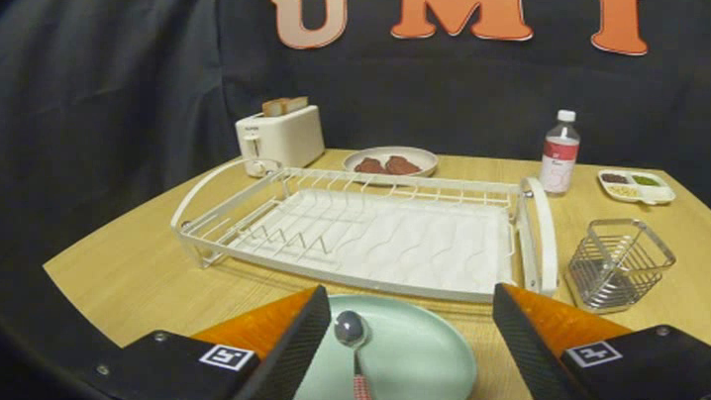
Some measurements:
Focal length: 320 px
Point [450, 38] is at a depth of 65 cm.
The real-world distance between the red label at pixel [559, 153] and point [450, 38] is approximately 42 cm.
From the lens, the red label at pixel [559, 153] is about 46 cm away.
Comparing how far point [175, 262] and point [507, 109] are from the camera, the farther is point [507, 109].
